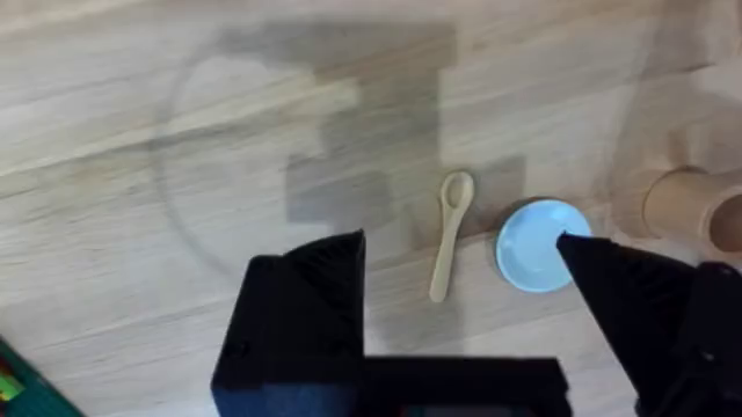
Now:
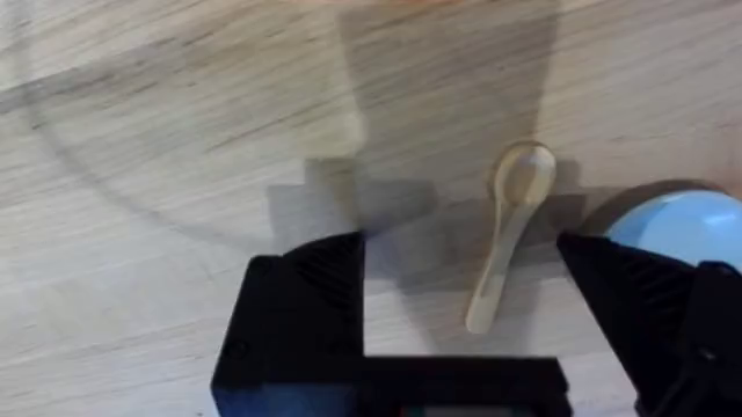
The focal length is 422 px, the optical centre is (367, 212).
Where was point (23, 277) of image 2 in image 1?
[142, 254]
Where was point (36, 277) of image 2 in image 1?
[150, 254]
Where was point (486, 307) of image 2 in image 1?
[441, 281]
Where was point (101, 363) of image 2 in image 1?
[173, 328]
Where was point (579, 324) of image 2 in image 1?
[502, 298]
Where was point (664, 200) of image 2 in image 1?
[529, 206]
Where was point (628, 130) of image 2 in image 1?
[509, 166]
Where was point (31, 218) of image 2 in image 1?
[162, 211]
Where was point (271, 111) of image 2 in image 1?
[317, 150]
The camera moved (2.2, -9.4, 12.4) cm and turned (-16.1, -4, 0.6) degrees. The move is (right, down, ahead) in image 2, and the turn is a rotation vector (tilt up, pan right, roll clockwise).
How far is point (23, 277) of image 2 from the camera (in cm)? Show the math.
Match in image 1: (142, 254)
Lens distortion: small
Without the rotation = (142, 254) rotated by (16.1, 4, -0.6) degrees = (176, 137)
Disparity in x = 176 - 23 = 153 px
Pixels from centre = 176 - 367 = -191 px
Depth = (focal length · move right - pixels from centre · move ahead) / disparity = (422 · 2.2 - (-191) · 12.4) / 153 = (928.4 - (-2368.4)) / 153 = 3296.8 / 153 = 21.5 cm
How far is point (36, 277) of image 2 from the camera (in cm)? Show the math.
Match in image 1: (150, 254)
Lens distortion: small
Without the rotation = (150, 254) rotated by (16.1, 4, -0.6) degrees = (184, 137)
Disparity in x = 184 - 36 = 148 px
Pixels from centre = 184 - 367 = -183 px
Depth = (focal length · move right - pixels from centre · move ahead) / disparity = (422 · 2.2 - (-183) · 12.4) / 148 = (928.4 - (-2269.2)) / 148 = 3197.6 / 148 = 21.6 cm
